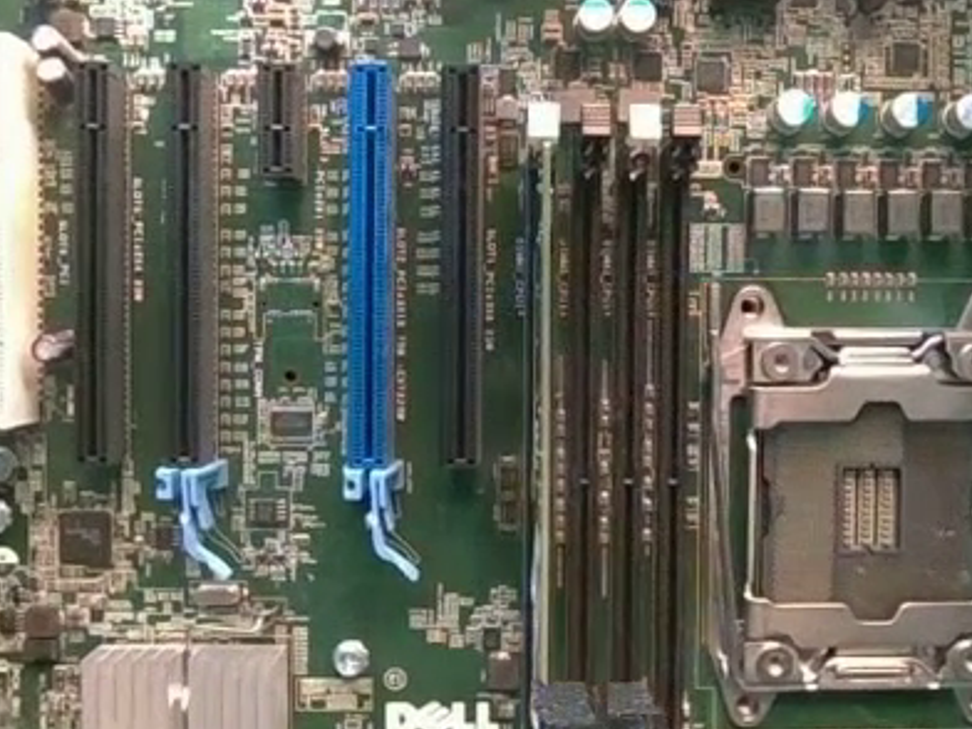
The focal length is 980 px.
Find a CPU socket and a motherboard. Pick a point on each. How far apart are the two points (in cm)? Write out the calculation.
CPU socket: at (874, 526), depth ≈ 23.0 cm
Motherboard: at (680, 298), depth ≈ 22.5 cm
Gap in the image plane ≈ 7.1 cm
Depth gap = 23.0 − 22.5 = 0.5 cm
Distance = √(gap in the image plane² + depth gap²) = √(7.1² + 0.5²) = 7.1 cm
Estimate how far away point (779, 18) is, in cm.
22.8
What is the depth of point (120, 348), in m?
0.221
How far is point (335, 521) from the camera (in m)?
0.227
